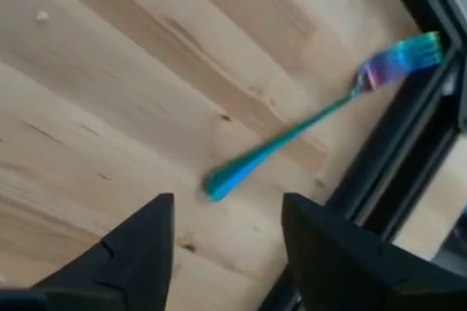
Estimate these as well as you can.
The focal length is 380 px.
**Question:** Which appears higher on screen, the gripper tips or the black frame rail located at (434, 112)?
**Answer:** The black frame rail located at (434, 112)

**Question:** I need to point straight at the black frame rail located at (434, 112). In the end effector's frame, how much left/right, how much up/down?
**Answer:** 195 millimetres to the right, 33 millimetres down

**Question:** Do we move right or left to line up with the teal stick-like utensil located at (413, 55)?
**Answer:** Right

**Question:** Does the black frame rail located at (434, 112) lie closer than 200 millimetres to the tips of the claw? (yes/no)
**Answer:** No

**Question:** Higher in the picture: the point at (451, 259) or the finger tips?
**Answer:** The finger tips

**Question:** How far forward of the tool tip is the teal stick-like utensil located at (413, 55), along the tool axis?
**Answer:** 209 millimetres

